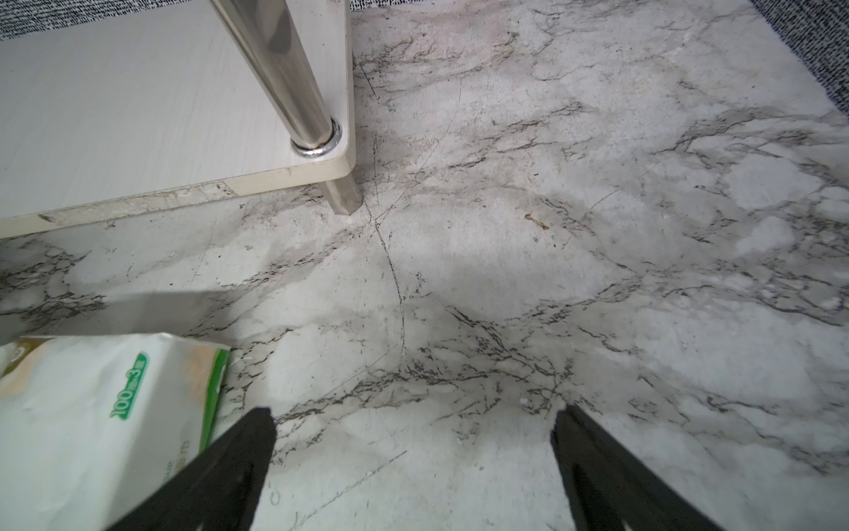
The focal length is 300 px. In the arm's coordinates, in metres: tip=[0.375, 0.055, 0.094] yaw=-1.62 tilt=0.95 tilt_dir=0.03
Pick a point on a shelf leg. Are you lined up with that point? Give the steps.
Shelf leg: pixel (316, 137)
Spot straight below the gripper: (429, 426)
Offset right in the image ≈ -0.057 m
Offset up in the image ≈ 0.133 m
Image right, in the arm's axes = (cos(yaw), sin(yaw)) = (cos(-1.62), sin(-1.62)) = (-0.049, -0.999)
Image up, in the arm's axes = (-sin(yaw), cos(yaw)) = (0.999, -0.049)
Move = offset right × image right + offset up × image up = -0.057 × (-0.049, -0.999) + 0.133 × (0.999, -0.049) = (0.136, 0.050) m
Goal = tip + move = (0.375, 0.055) + (0.136, 0.050) = (0.511, 0.105) m
Distance to move = √(0.136² + 0.050²) = 0.145 m
Lined up (within 0.02 m)? 0.145 ≥ 0.02, so no
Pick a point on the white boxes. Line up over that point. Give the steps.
White boxes: pixel (92, 414)
Spot straight below the gripper: (429, 426)
Offset right in the image ≈ -0.151 m
Offset up in the image ≈ 0.003 m
Image right, in the arm's axes = (cos(yaw), sin(yaw)) = (cos(-1.62), sin(-1.62)) = (-0.049, -0.999)
Image up, in the arm's axes = (-sin(yaw), cos(yaw)) = (0.999, -0.049)
Move = offset right × image right + offset up × image up = -0.151 × (-0.049, -0.999) + 0.003 × (0.999, -0.049) = (0.010, 0.151) m
Goal = tip + move = (0.375, 0.055) + (0.010, 0.151) = (0.385, 0.206) m
Distance to move = √(0.010² + 0.151²) = 0.151 m
Lined up before moving (within 0.02 m)? 0.151 ≥ 0.02, so no
